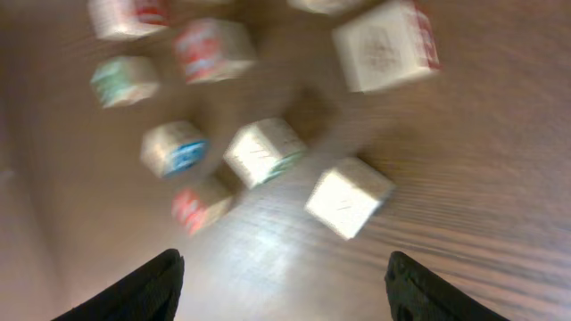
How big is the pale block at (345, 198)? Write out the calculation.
Real size ≈ 4.2 cm
Endpoints: (326, 224), (369, 167)
Apparent size = √((369 − 326)² + (224 − 167)²) = 71 px
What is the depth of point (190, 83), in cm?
25.0
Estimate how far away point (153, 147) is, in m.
0.250
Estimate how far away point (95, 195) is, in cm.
43.2
